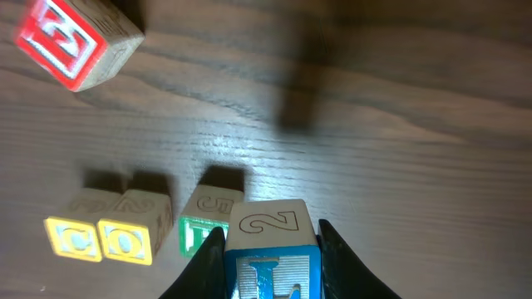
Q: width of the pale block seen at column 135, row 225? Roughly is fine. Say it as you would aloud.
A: forty-one millimetres
